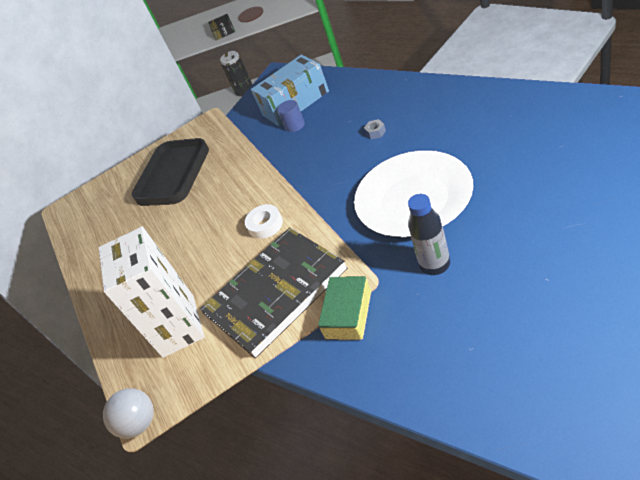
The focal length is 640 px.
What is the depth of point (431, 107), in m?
1.18
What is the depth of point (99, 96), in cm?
149.0
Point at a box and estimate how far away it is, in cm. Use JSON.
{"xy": [290, 86], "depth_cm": 125.0}
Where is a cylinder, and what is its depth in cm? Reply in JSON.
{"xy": [291, 115], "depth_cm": 122.8}
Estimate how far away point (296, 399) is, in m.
1.82
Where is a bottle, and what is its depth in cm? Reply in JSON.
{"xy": [427, 235], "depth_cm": 86.2}
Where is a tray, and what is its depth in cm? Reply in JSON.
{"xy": [170, 172], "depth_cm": 128.0}
